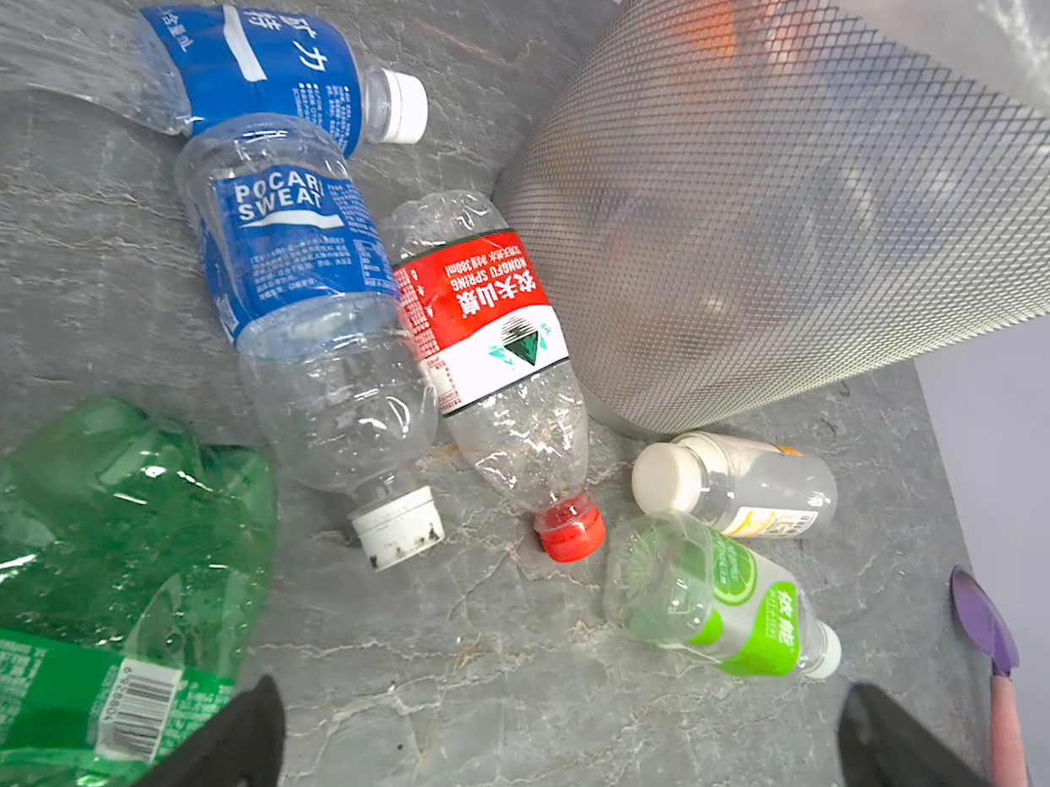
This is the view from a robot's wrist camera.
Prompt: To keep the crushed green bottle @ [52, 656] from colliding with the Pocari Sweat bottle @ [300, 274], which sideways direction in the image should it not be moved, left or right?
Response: right

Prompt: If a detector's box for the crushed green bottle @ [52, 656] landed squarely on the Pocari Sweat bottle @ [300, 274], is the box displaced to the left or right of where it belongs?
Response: right

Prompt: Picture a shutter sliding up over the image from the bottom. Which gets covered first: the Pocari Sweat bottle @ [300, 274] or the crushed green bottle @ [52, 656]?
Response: the crushed green bottle

